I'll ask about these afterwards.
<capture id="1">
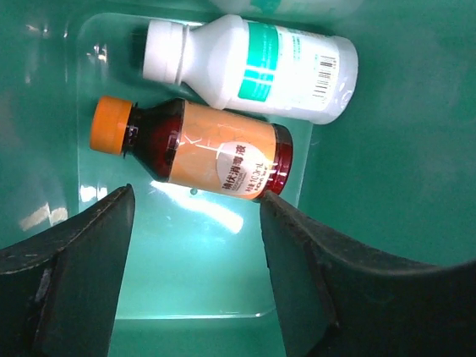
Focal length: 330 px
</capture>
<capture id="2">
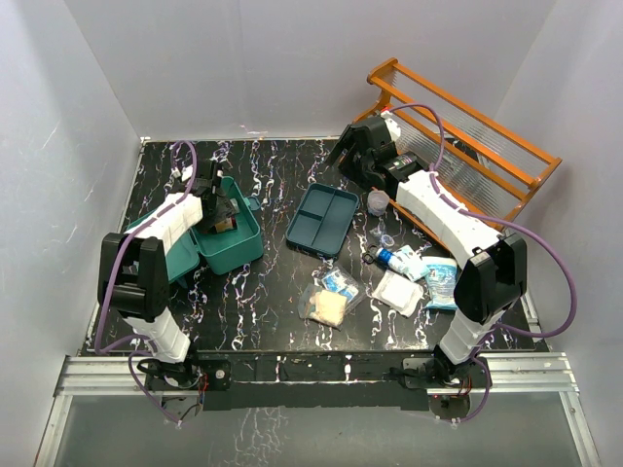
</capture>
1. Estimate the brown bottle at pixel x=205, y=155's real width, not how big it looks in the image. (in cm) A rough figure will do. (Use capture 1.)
4 centimeters
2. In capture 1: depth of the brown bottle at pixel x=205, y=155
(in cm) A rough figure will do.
17 centimeters
